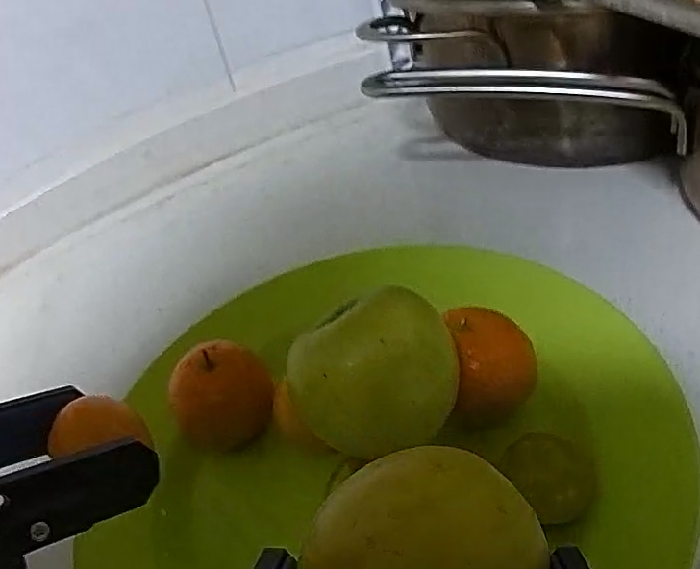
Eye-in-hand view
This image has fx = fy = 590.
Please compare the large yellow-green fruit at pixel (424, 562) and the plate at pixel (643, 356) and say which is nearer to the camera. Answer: The large yellow-green fruit is nearer the lens.
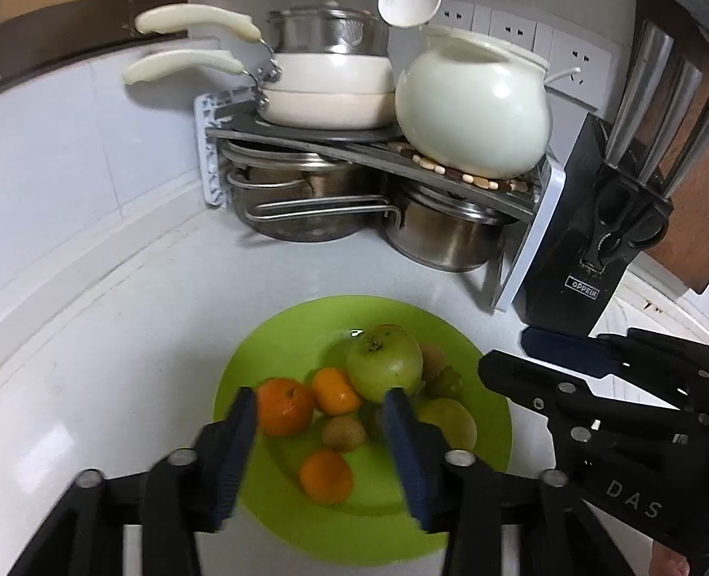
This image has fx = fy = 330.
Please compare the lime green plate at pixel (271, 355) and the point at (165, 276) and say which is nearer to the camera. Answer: The lime green plate at pixel (271, 355) is nearer the lens.
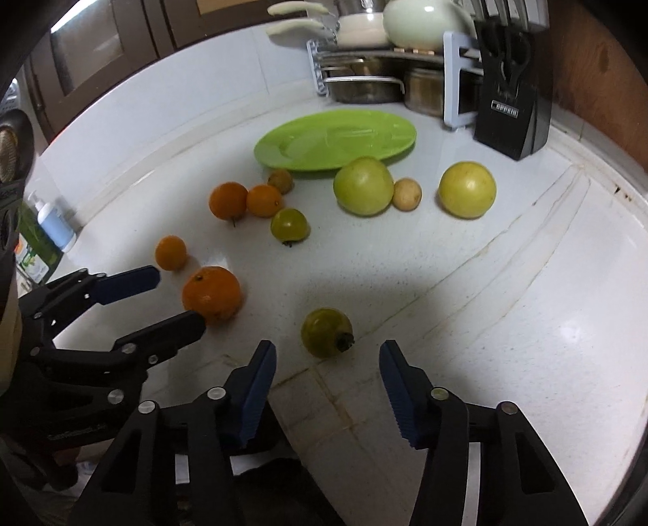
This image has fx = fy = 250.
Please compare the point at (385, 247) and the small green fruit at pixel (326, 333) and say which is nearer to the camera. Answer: The small green fruit at pixel (326, 333) is nearer the lens.
